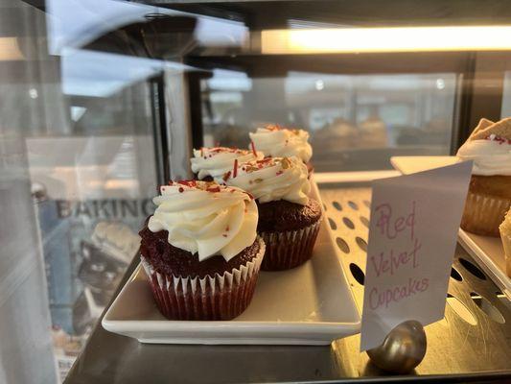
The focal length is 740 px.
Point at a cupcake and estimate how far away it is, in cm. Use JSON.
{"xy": [201, 251], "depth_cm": 42.2}
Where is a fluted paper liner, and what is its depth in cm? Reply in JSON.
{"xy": [205, 291], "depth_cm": 42.9}
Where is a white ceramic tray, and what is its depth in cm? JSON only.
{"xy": [267, 313], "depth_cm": 44.2}
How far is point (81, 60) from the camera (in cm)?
57.6
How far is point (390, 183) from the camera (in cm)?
34.6
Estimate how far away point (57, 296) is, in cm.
59.0
